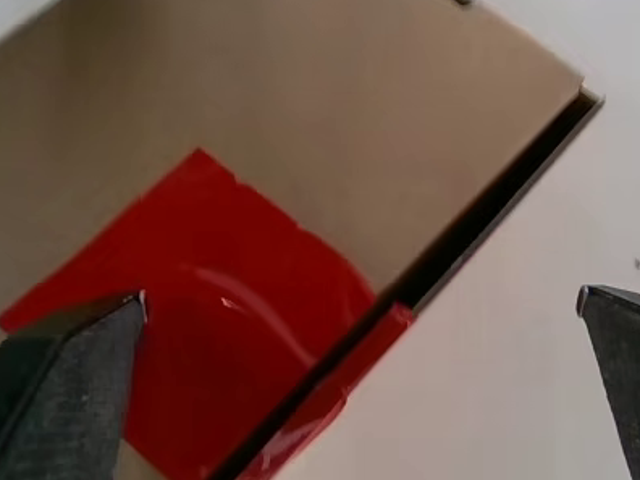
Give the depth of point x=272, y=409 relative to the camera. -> 101 millimeters.
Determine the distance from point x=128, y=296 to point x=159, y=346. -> 11 millimeters.
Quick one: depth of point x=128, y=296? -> 99 millimeters.
